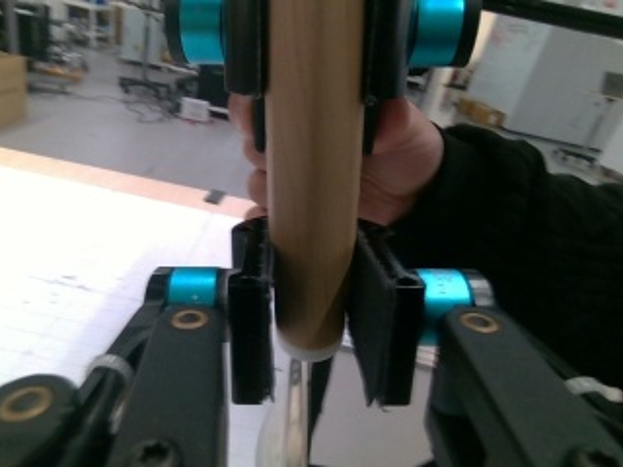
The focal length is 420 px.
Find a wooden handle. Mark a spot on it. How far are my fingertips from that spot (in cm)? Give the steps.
Where the fingertips would meet: at (302, 261), depth ≈ 11.4 cm
Wooden handle: at (316, 26), depth ≈ 7.1 cm
Forward = object depth − fingertip depth = 7.1 − 11.4 = -4.3 cm
Right of the fingertips ≈ -0.1 cm
Down from the fingertips ≈ -4.2 cm
Straight-line distance = √(forward² + right² + down²) = √((-4.3)² + (-0.1)² + (-4.2)²) = 6.0 cm
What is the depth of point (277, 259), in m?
0.09
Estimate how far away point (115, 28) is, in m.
4.13
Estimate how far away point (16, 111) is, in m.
2.45
